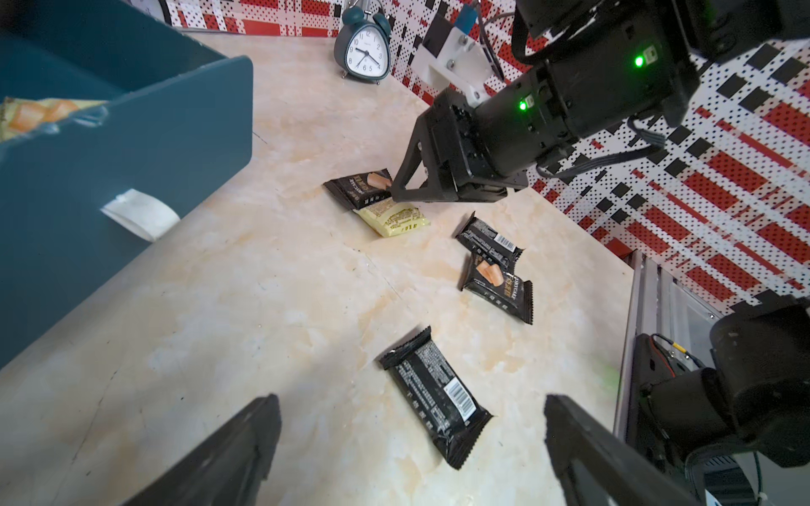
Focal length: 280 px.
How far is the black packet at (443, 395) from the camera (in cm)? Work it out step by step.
Actual size ≈ 4.3 cm
Endpoints: (416, 414), (462, 383)
Size in pixels = √((462 - 416)² + (414 - 383)²) = 55 px
Depth = focal length · actual size / size in pixels = 280 · 4.3 / 55 = 21.9 cm
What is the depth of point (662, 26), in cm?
14.0
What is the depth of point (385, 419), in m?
0.208
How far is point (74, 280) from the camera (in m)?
0.117
